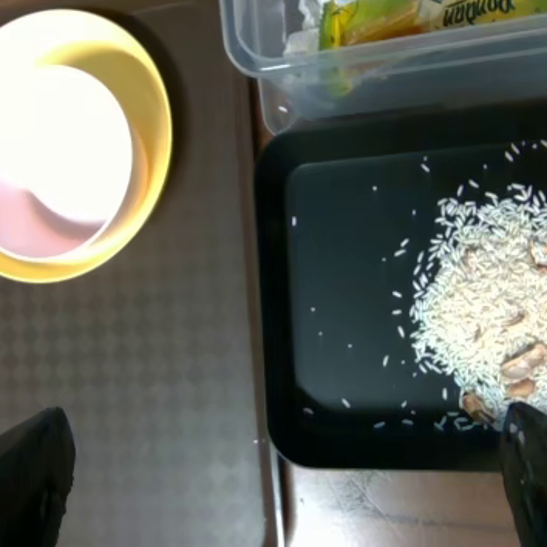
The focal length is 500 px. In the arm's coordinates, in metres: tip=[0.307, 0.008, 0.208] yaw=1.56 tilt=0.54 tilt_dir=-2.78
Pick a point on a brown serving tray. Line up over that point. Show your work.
Brown serving tray: pixel (124, 345)
Going straight down, the gripper lands at: (353, 350)
Error right in the image ~ -0.153 m
Error up in the image ~ -0.001 m
Image right, in the arm's axes = (cos(yaw), sin(yaw)) = (cos(1.56), sin(1.56)) = (0.011, 1.000)
Image up, in the arm's axes = (-sin(yaw), cos(yaw)) = (-1.000, 0.011)
Move = error right * image right + error up * image up = -0.153 * (0.011, 1.000) + (-0.001) * (-1.000, 0.011) = (-0.001, -0.153) m
Goal = tip + move = (0.307, 0.008) + (-0.001, -0.153) = (0.306, -0.145) m
Distance to move = sqrt((-0.001)**2 + (-0.153)**2) = 0.153 m
Lined up before moving (within 0.02 m)? 0.153 >= 0.02, so no
